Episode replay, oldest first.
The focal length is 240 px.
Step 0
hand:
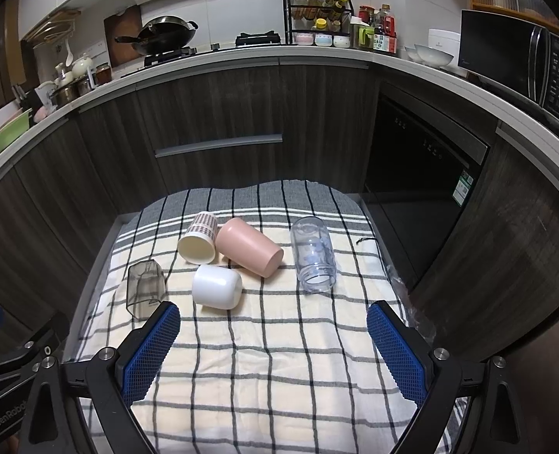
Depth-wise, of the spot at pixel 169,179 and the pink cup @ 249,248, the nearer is the pink cup @ 249,248.
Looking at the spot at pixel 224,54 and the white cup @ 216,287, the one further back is the spot at pixel 224,54.
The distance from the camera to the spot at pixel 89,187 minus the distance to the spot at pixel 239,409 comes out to 663 millimetres.
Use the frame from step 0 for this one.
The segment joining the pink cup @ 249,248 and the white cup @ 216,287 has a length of 89 millimetres.
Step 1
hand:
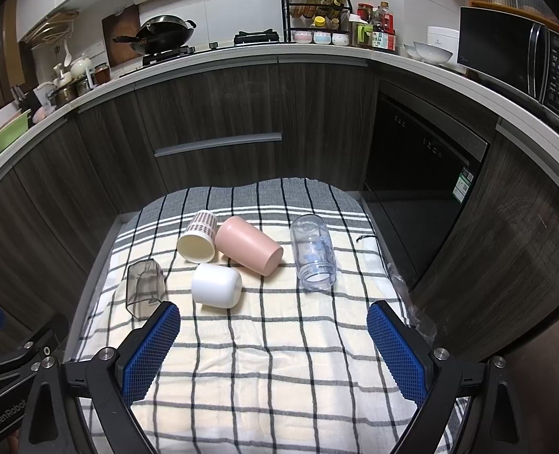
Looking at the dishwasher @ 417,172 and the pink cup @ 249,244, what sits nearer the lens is the pink cup.
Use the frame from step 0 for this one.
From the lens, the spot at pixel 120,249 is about 475 millimetres away.
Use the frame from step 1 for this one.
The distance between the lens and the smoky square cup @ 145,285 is 374 millimetres.
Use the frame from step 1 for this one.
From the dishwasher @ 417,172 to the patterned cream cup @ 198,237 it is 669 millimetres.
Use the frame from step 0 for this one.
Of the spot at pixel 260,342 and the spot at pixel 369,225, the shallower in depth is the spot at pixel 260,342.
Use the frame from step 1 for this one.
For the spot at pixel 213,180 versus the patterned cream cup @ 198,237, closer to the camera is the patterned cream cup @ 198,237.
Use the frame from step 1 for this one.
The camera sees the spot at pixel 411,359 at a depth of 65 millimetres.
